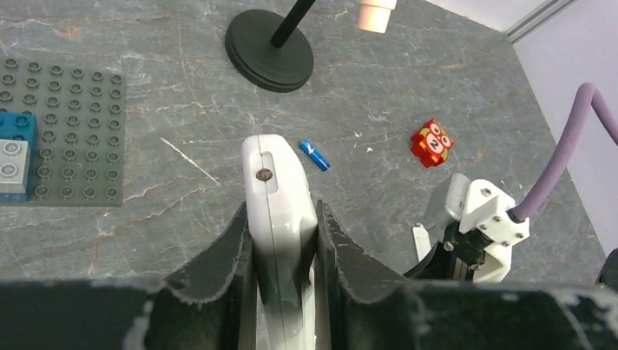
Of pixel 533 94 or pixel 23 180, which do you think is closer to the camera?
pixel 23 180

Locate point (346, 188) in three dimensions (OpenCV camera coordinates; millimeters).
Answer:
(43, 16, 438)

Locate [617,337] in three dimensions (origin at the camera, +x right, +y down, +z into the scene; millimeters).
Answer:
(25, 13, 32)

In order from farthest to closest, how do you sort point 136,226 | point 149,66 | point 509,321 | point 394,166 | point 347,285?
point 394,166
point 149,66
point 136,226
point 347,285
point 509,321

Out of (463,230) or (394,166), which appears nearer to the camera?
(463,230)

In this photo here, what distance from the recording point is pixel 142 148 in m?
0.334

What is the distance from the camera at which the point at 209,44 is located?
0.418 meters

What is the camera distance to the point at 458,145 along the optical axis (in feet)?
1.926

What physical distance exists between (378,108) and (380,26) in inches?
8.32

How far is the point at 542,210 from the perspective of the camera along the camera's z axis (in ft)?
2.088

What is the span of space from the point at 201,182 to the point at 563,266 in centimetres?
57.7

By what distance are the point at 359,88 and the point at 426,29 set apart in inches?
10.16

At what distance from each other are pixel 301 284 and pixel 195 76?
328 millimetres

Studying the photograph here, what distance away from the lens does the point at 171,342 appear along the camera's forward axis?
39 mm

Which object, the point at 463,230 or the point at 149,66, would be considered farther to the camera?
the point at 149,66

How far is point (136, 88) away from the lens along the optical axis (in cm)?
35.2

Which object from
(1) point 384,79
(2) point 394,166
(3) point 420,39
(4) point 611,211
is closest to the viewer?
(2) point 394,166

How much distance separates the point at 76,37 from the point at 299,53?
0.242m

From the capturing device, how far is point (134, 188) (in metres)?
0.317

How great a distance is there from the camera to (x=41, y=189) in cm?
27.2

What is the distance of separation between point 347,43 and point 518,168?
0.368 metres

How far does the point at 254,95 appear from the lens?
1.383 feet

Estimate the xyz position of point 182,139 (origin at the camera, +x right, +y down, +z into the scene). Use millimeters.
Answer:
(-123, -35, 357)
